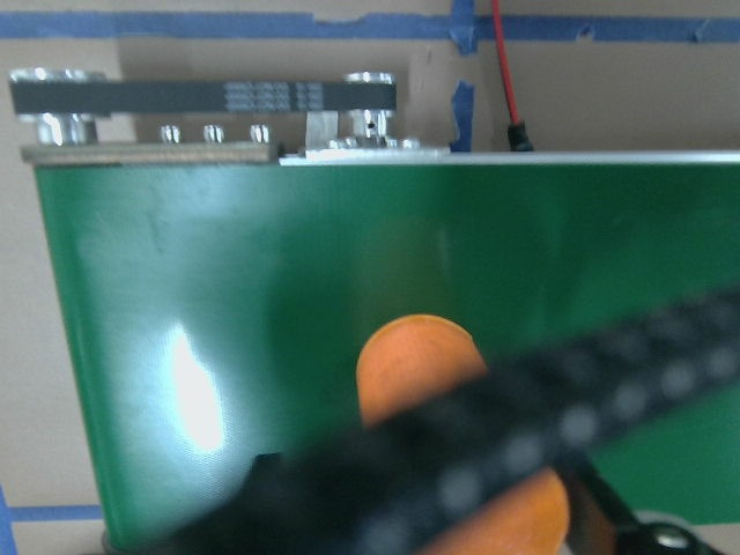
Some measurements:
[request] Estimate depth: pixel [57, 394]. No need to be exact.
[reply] Approximately 27 cm.
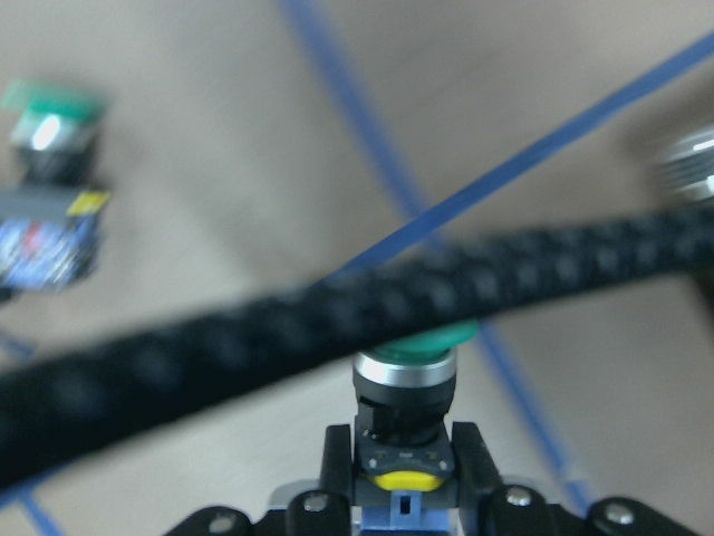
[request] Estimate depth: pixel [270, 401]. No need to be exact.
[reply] Approximately 26 cm.
